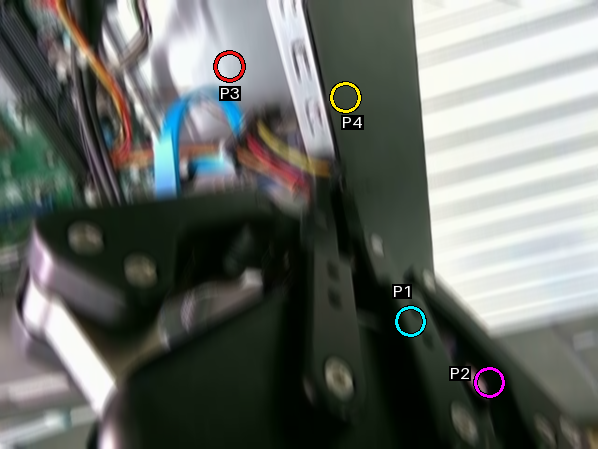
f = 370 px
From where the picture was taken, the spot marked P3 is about twelve inches away.
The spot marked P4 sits six inches from the camera.
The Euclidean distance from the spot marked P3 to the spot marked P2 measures eleven inches.
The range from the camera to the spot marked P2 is four inches.
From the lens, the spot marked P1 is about three inches away.
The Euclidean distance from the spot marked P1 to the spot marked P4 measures four inches.
